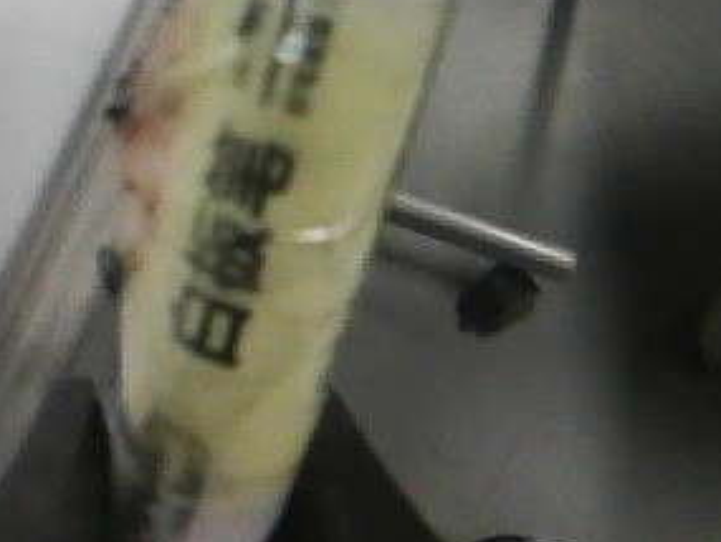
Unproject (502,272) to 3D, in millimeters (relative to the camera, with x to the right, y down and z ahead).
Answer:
(129, 0, 1190)

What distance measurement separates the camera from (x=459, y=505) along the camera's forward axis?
111.2cm

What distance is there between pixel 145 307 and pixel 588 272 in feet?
3.812

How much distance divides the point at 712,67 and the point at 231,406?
133.6 centimetres

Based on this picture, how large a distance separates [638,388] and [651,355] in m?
0.035

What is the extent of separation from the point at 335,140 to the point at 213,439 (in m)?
0.026

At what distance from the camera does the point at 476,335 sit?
117.9 cm

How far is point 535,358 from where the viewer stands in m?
1.182

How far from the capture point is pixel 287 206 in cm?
7.9

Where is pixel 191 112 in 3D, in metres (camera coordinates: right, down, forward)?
(-0.011, -0.010, 0.079)

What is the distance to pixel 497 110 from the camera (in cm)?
126.9

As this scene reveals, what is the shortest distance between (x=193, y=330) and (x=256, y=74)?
0.020 meters

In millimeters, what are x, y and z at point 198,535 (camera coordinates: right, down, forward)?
(-12, 20, 97)

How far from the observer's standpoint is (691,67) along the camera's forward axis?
1.346m

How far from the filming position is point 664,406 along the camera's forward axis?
3.929 ft

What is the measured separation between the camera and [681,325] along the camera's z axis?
1231mm

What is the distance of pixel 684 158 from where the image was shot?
1.302 meters
